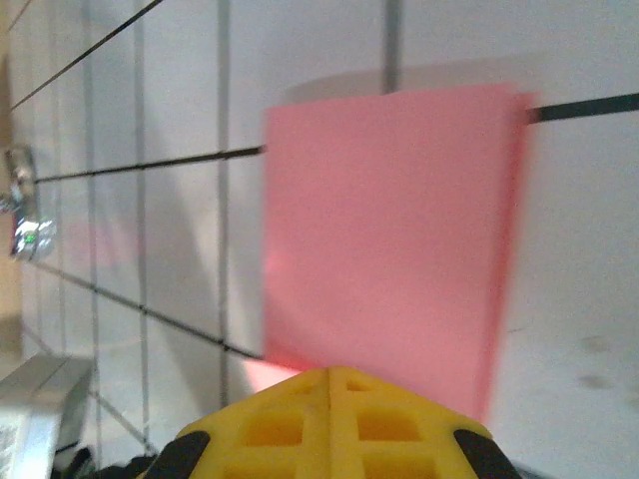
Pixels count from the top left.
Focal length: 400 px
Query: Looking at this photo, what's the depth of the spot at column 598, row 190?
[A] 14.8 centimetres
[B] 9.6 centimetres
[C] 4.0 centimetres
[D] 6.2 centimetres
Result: B
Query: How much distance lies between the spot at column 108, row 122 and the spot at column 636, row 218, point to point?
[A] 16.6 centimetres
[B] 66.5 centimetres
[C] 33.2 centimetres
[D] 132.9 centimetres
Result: C
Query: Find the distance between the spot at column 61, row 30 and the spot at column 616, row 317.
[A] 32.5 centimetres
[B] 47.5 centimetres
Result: B
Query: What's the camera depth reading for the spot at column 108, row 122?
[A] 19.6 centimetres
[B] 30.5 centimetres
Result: B
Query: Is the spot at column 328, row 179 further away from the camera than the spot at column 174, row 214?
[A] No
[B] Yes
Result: A
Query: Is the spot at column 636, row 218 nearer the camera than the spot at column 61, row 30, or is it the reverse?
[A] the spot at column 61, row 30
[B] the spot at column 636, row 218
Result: B
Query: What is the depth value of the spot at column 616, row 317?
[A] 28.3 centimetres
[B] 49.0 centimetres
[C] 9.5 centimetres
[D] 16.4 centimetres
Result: C
